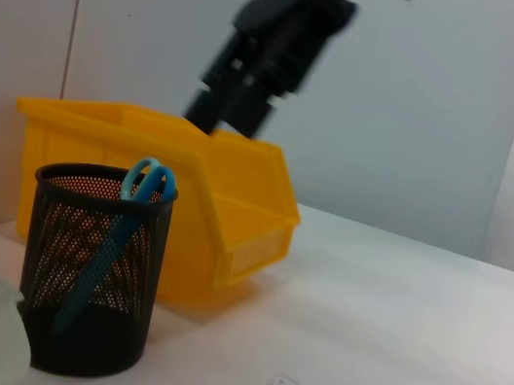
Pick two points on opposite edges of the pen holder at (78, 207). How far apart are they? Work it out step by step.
Physical size: about 7.5 cm
Edge pixels: (24, 262), (156, 280)
Size in the image = sqrt((156 - 24)^2 + (280 - 262)^2) = 133 px
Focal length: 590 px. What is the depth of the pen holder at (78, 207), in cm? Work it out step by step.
Distance = focal length * physical size / size in the image = 590 * 7.5 / 133 = 33.3 cm
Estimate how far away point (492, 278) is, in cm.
71.0
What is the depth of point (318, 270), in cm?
60.2
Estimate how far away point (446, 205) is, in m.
0.897
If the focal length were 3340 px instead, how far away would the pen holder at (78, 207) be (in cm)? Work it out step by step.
Distance = focal length * physical size / size in the image = 3340 * 7.5 / 133 = 188.3 cm
